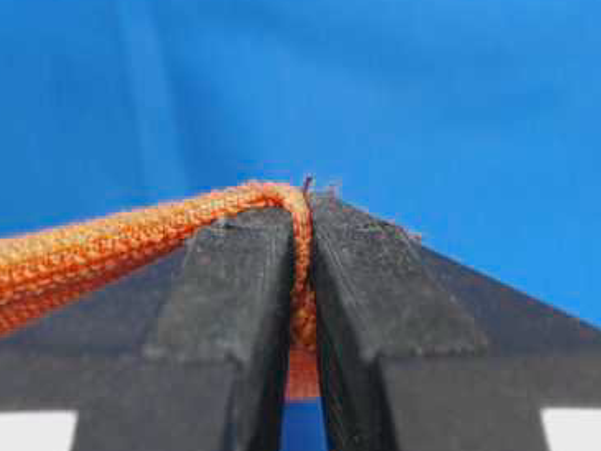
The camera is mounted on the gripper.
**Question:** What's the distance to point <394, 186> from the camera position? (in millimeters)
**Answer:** 286 mm.

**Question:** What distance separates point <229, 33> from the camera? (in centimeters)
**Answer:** 31.0 cm.

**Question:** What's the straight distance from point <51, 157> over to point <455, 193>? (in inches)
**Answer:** 4.4 in.

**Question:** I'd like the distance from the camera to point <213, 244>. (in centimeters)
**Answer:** 11.5 cm.

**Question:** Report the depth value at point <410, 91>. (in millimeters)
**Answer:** 300 mm.

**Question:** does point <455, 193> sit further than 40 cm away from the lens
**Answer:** No.

